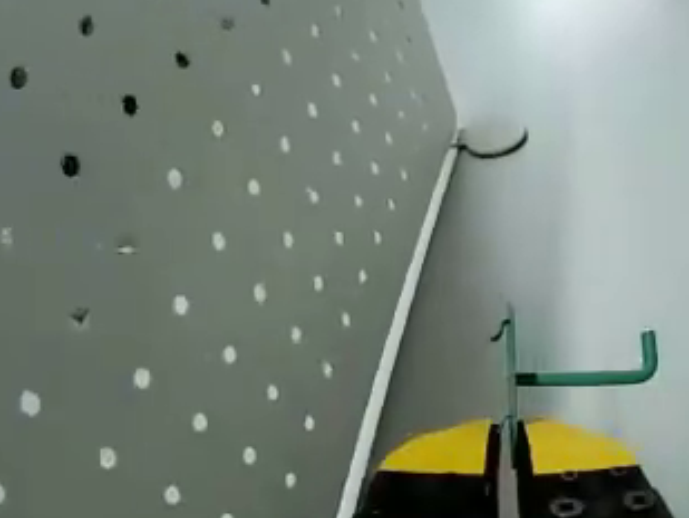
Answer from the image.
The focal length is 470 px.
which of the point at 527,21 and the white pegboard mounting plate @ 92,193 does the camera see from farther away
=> the point at 527,21
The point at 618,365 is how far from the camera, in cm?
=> 19.1 cm
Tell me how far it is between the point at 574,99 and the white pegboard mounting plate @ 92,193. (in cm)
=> 36.6 cm
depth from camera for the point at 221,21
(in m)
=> 0.148 m
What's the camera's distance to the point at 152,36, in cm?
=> 12.4 cm
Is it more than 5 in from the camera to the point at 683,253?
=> yes
